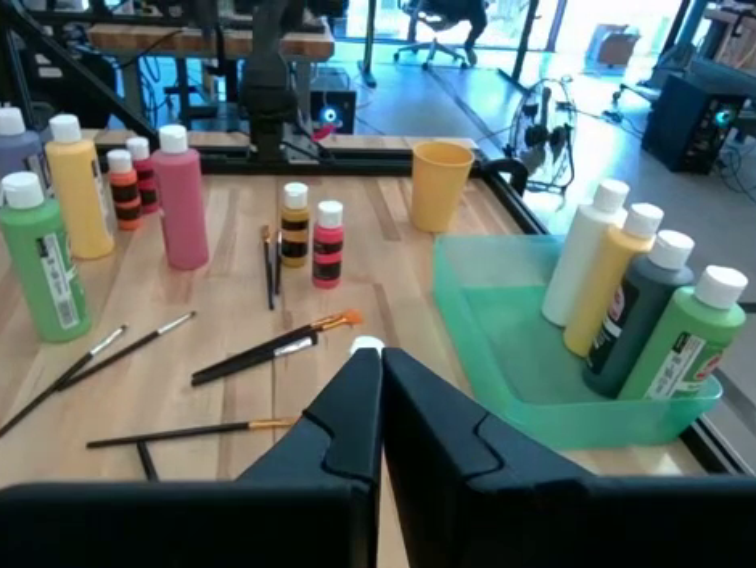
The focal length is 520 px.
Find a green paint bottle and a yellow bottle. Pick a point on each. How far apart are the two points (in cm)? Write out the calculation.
Green paint bottle: pixel (29, 214), depth ≈ 43.0 cm
Yellow bottle: pixel (626, 242), depth ≈ 46.1 cm
Difference in the image plane ≈ 51.4 cm
Depth difference = 46.1 - 43.0 = 3.1 cm
Straight-line distance = √(difference in the image plane² + depth difference²) = √(51.4² + 3.1²) = 51.5 cm
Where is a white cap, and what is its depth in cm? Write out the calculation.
Location: (673, 243)
Edge pixels: (663, 268), (678, 232)
Span in the image = √((678 - 663)² + (268 - 232)²) = 39 px
Real span ≈ 3.1 cm
Distance = focal length × real span / span in the image = 520 × 3.1 / 39 = 41.3 cm
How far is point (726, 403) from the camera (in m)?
1.64
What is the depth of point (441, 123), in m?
3.44
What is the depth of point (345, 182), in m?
0.83
